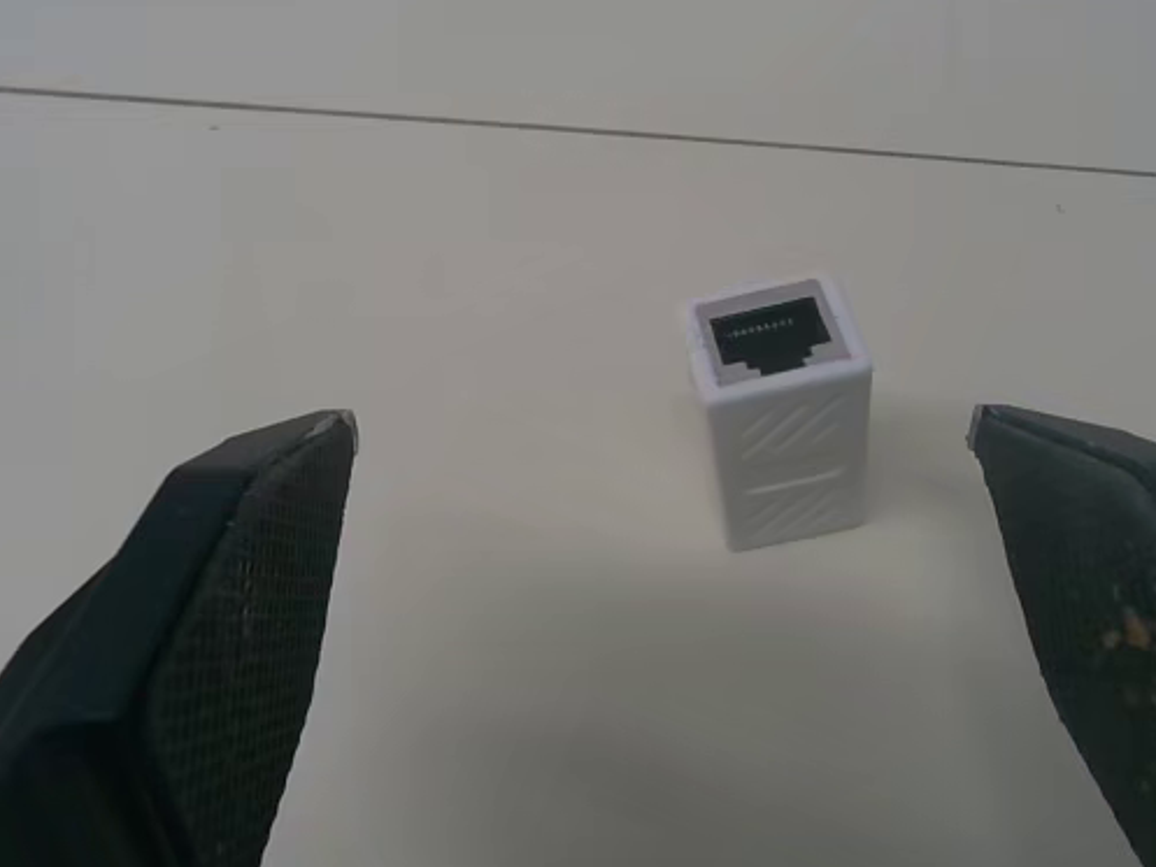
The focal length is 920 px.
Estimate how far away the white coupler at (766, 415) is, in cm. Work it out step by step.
Physical span ~ 2.2 cm
Endpoints: (708, 427), (870, 395)
Span in pixels = sqrt((870 - 708)**2 + (427 - 395)**2) = 165 px
Depth = focal length * physical span / span in pixels = 920 * 2.2 / 165 = 12.3 cm
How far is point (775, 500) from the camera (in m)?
0.134
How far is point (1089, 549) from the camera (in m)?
0.078
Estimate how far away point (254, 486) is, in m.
0.074
